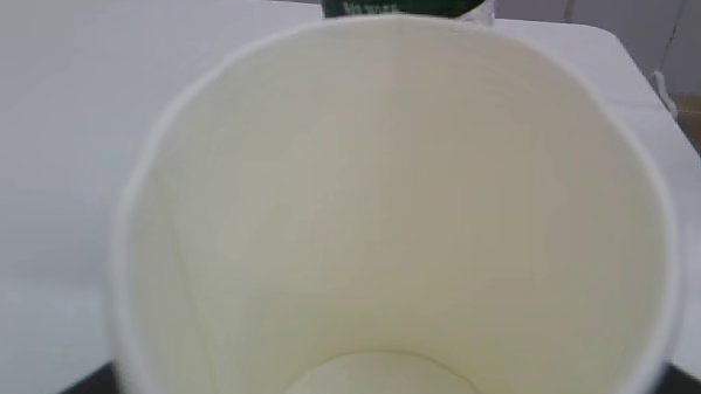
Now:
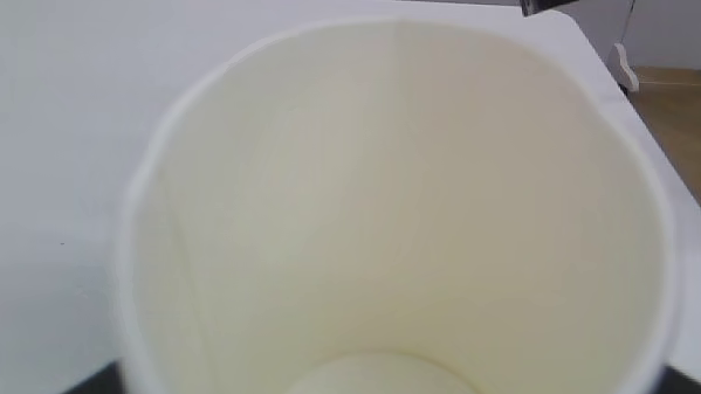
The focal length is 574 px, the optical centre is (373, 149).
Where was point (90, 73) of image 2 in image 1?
[175, 70]
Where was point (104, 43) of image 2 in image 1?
[185, 46]
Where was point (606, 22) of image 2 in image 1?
[646, 50]
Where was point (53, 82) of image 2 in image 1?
[143, 76]
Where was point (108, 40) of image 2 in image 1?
[188, 43]
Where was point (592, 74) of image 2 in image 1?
[634, 87]
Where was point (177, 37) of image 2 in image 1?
[248, 43]
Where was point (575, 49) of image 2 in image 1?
[617, 65]
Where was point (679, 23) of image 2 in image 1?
out of view
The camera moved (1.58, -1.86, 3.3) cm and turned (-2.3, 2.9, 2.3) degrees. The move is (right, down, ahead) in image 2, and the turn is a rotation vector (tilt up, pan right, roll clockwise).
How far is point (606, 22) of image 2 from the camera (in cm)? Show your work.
In image 1: (646, 50)
Lens distortion: small
Without the rotation = (646, 50) rotated by (2.3, -2.9, -2.3) degrees = (609, 18)
Disparity in y = 18 - 22 = -4 px, too small to triangulate
Estimated depth ~ 164.3 cm
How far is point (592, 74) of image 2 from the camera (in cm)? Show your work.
In image 1: (634, 87)
Lens distortion: small
Without the rotation = (634, 87) rotated by (2.3, -2.9, -2.3) degrees = (598, 55)
Disparity in y = 55 - 74 = -19 px
Pixels from centre = 55 - 149 = -94 px
Depth = (focal length * move down - pixels from centre * move ahead) / disparity = (574 * (-1.86) - (-94) * 3.3) / (-19) = (-1067.64 - (-310.2)) / (-19) = -757.44 / (-19) = 39.9 cm
